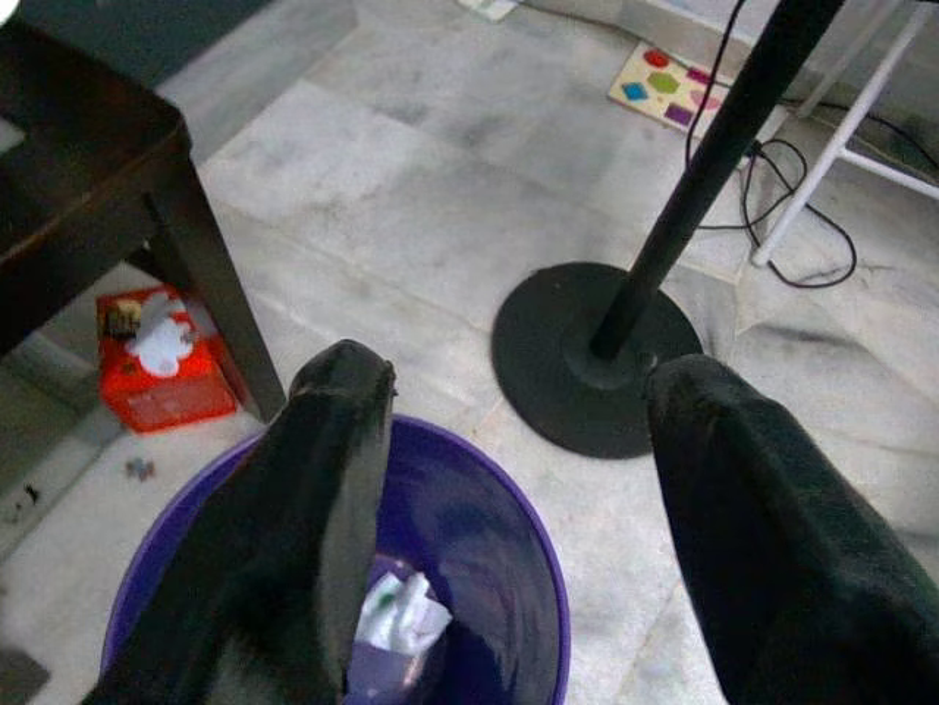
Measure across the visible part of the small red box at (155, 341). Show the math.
Physical span ≈ 15.4 cm
Endpoints: (144, 290), (174, 425)
Span in pixels = sqrt((174 - 144)^2 + (425 - 290)^2) = 138 px
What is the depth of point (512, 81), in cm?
102.4
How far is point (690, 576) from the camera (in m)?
0.08
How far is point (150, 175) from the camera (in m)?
0.34
